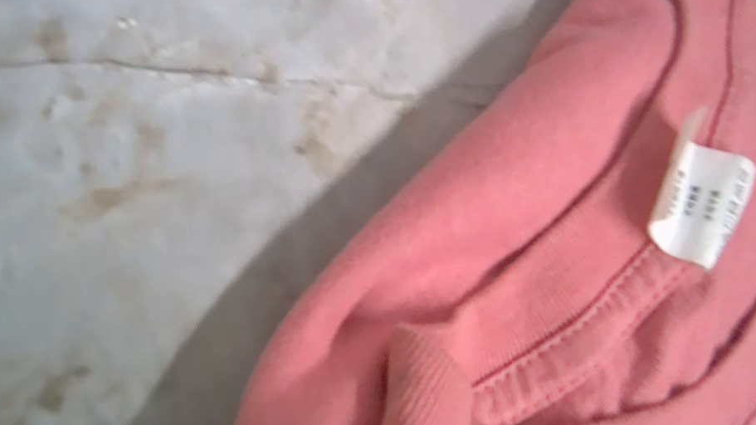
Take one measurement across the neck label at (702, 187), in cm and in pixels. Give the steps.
Actual span ≈ 1.7 cm
Endpoints: (666, 174), (746, 204)
Span in the image = √((746 - 666)² + (204 - 174)²) = 85 px
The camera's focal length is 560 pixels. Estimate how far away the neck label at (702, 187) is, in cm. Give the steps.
Distance = focal length × actual span / span in the image = 560 × 1.7 / 85 = 11.2 cm
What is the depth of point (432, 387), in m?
0.09
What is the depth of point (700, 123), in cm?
12.9
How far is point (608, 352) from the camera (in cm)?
11.1
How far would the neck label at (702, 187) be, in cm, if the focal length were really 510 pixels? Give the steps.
Distance = focal length × actual span / span in the image = 510 × 1.7 / 85 = 10.2 cm
